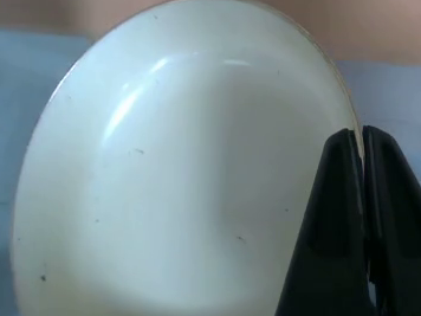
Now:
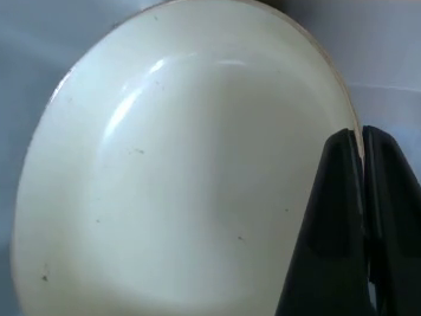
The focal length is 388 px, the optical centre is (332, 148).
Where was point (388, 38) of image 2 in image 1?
[396, 71]
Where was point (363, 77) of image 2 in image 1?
[372, 108]
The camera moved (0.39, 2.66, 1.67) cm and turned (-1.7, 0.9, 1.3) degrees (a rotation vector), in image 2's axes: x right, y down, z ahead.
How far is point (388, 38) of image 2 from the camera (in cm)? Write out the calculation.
Match in image 1: (396, 71)
Lens distortion: small
With the camera's turn undone = (396, 71) rotated by (1.7, -0.9, -1.3) degrees = (388, 58)
Parallax in y = 58 - 38 = 20 px
Pixels from centre = 58 - 148 = -90 px
Depth = (focal length * move down - pixels from centre * move ahead) / parallax = (388 * 2.66 - (-90) * 1.67) / 20 = (1032.08 - (-150.3)) / 20 = 1182.38 / 20 = 59.1 cm
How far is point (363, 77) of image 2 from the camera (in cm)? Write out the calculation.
Match in image 1: (372, 108)
Lens distortion: small
With the camera's turn undone = (372, 108) rotated by (1.7, -0.9, -1.3) degrees = (365, 96)
Parallax in y = 96 - 77 = 19 px
Pixels from centre = 96 - 148 = -52 px
Depth = (focal length * move down - pixels from centre * move ahead) / parallax = (388 * 2.66 - (-52) * 1.67) / 19 = (1032.08 - (-86.84)) / 19 = 1118.92 / 19 = 58.9 cm
